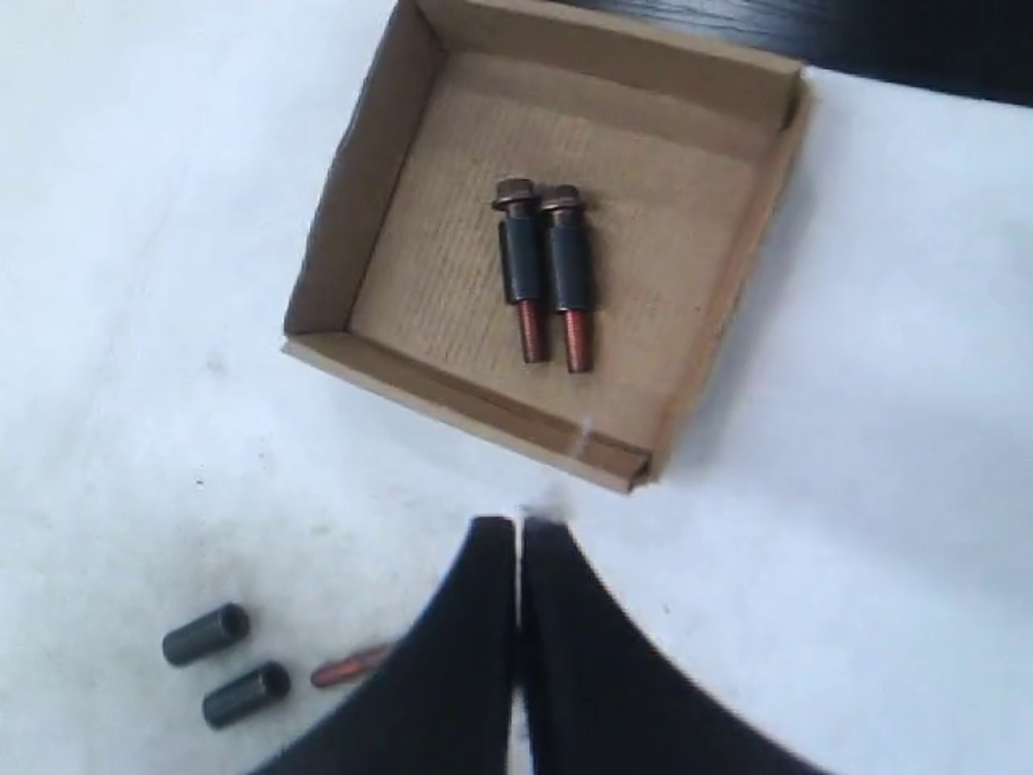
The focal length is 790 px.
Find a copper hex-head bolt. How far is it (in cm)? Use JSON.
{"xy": [560, 202], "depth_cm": 29.7}
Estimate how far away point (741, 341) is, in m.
0.29
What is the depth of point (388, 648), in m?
0.33
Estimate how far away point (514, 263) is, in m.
0.30
